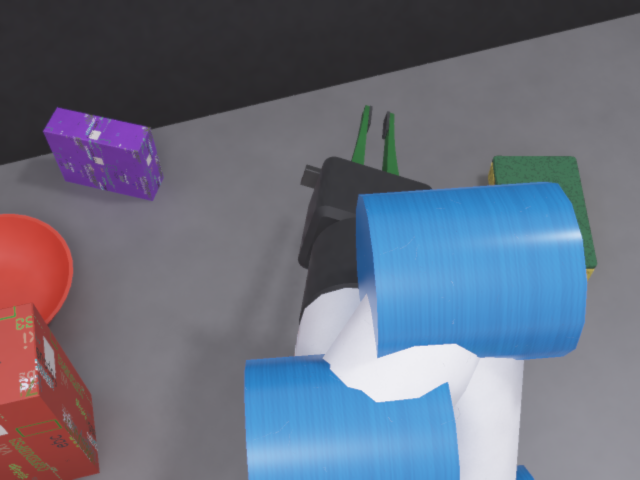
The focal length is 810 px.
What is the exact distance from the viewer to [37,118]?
921 mm

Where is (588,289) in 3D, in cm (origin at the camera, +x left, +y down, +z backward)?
(-22.5, 4.1, -68.1)

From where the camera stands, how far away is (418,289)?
0.320 metres

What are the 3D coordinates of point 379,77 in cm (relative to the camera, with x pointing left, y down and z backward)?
(-5.9, -16.2, -80.9)

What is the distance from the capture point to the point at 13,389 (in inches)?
18.51

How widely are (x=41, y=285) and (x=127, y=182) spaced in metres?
0.114

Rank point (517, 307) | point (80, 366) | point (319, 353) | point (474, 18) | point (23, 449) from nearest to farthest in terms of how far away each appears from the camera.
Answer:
1. point (517, 307)
2. point (319, 353)
3. point (23, 449)
4. point (80, 366)
5. point (474, 18)

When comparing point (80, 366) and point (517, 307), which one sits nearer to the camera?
point (517, 307)

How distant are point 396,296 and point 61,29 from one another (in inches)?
25.08

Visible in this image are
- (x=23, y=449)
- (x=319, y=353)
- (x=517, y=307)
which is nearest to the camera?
(x=517, y=307)

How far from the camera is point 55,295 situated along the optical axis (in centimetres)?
66.5

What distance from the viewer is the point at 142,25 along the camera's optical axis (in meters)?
0.859

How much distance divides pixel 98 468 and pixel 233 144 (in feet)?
1.042

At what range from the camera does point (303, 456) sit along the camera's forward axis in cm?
32.3

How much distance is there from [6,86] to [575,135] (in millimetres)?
590

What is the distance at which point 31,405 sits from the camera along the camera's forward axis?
47.7 centimetres

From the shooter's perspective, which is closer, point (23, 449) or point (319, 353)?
point (319, 353)

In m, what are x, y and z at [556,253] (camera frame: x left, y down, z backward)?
(-0.094, 0.005, -0.324)

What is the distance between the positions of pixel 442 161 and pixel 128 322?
0.317 meters

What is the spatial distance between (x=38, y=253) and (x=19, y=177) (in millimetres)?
97

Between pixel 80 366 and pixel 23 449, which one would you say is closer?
pixel 23 449

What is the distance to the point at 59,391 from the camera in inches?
20.58

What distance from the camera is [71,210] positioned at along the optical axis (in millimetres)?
724
